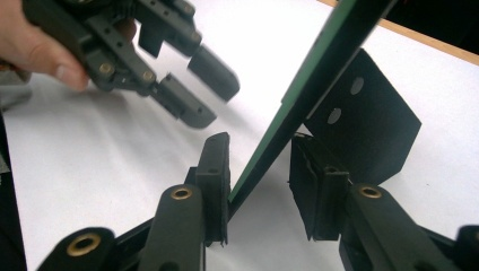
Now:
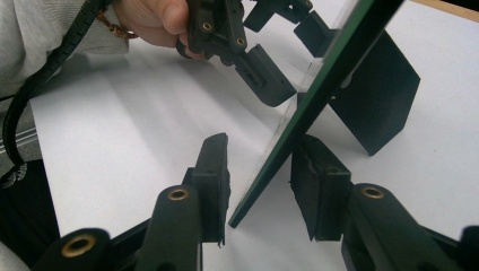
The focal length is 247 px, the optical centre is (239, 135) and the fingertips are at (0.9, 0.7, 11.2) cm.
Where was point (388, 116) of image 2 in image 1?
[383, 156]
